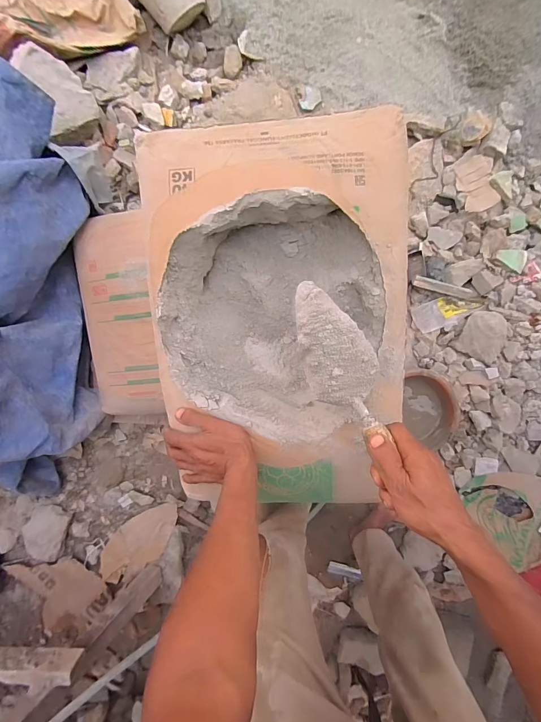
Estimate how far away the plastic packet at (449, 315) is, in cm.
112.6
